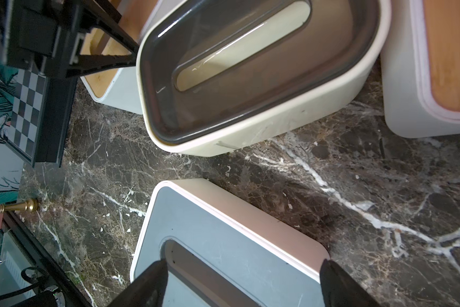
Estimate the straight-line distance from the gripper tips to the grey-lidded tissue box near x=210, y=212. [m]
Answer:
approximately 0.07 m
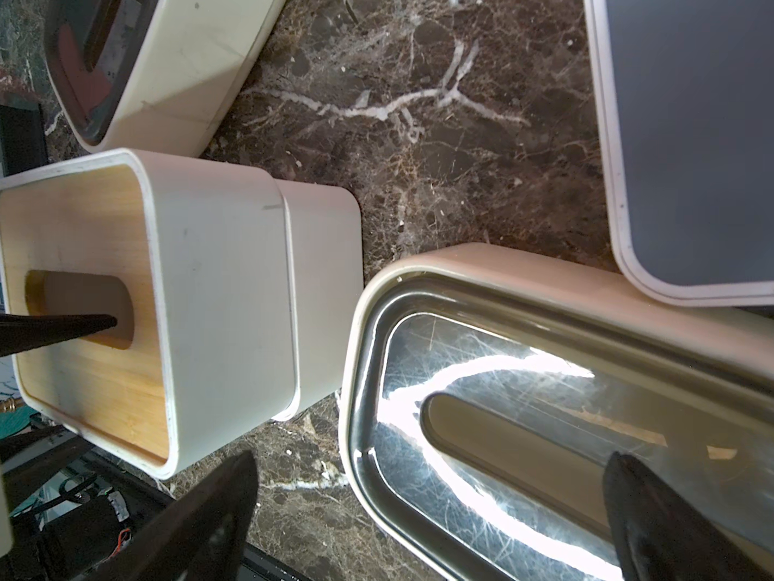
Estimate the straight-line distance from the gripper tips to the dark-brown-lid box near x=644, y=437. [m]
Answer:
approximately 0.07 m
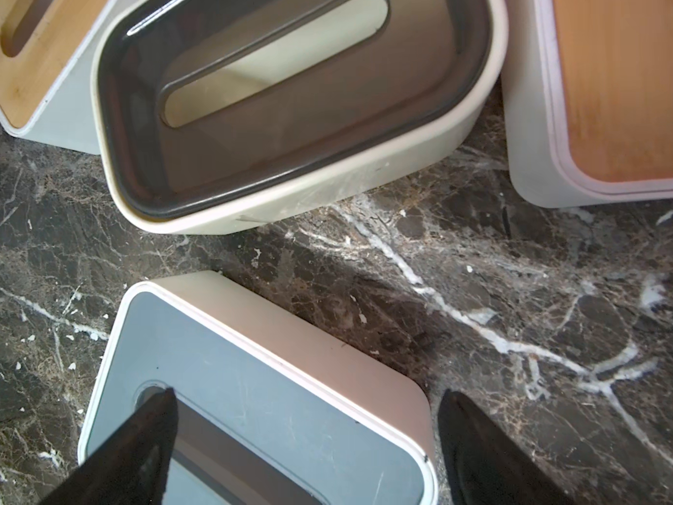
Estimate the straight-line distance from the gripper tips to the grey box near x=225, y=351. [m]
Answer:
approximately 0.08 m
